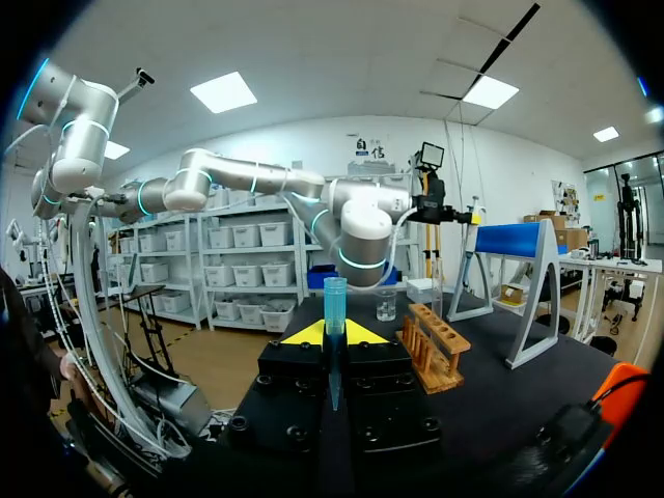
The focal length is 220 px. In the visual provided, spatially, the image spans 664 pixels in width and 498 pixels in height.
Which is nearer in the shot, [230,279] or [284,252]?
[230,279]

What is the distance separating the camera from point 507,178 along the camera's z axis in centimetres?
254.5

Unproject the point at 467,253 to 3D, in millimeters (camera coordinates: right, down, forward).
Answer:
(339, 29, 496)

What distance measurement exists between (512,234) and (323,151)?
2583 mm

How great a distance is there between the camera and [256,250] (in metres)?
2.109

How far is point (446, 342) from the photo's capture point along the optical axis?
0.289 m

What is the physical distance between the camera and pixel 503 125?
230.3cm

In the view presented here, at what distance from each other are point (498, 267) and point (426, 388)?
3186mm

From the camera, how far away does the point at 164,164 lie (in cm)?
269.1

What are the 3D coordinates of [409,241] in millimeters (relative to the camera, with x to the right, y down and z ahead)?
(693, -13, 2010)

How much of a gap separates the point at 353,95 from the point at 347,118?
0.466 meters

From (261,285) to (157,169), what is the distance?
2.933m

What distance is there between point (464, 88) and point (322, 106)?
5.786 ft

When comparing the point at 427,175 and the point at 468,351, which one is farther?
the point at 427,175

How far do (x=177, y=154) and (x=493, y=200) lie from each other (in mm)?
4980

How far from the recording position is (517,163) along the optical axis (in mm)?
2530

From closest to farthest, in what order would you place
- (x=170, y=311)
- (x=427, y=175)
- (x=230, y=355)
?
(x=230, y=355), (x=427, y=175), (x=170, y=311)

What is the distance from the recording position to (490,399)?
20.5 cm

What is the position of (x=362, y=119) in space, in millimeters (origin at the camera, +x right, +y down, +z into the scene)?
(349, -1641, 2592)

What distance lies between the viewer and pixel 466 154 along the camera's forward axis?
256.1 cm

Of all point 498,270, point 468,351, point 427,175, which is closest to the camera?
point 468,351

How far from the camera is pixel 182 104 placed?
5.527 feet

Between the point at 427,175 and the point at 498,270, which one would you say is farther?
the point at 498,270
